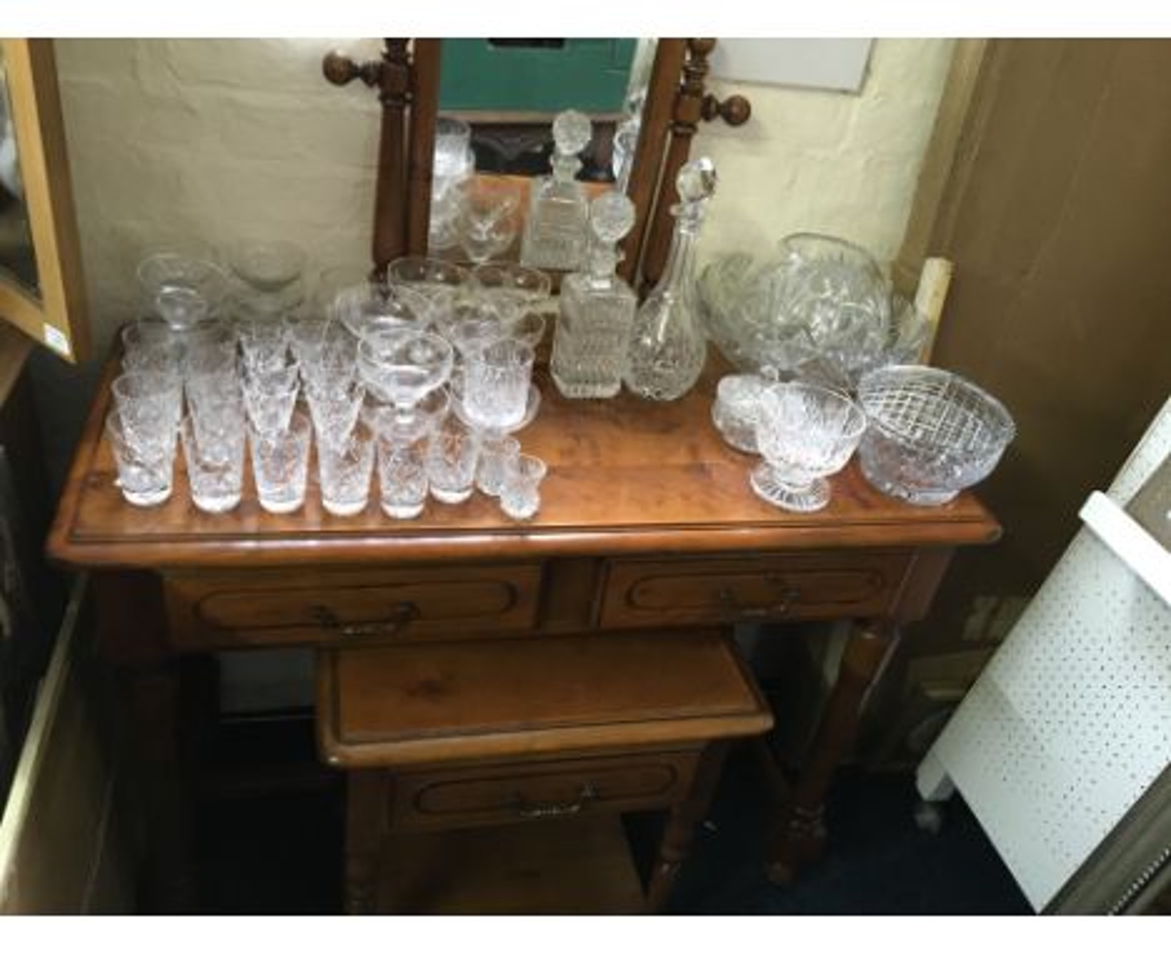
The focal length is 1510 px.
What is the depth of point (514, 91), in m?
1.817
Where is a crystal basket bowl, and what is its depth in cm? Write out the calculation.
Position in the image: (929, 434)
Opposite edges: (869, 419), (1002, 449)
Span in pixels = √((1002 - 869)² + (449 - 419)²) = 136 px
Actual span ≈ 17.5 cm
Depth = focal length × actual span / span in pixels = 1510 × 17.5 / 136 = 194.3 cm
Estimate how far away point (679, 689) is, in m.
1.858
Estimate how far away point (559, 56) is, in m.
1.808
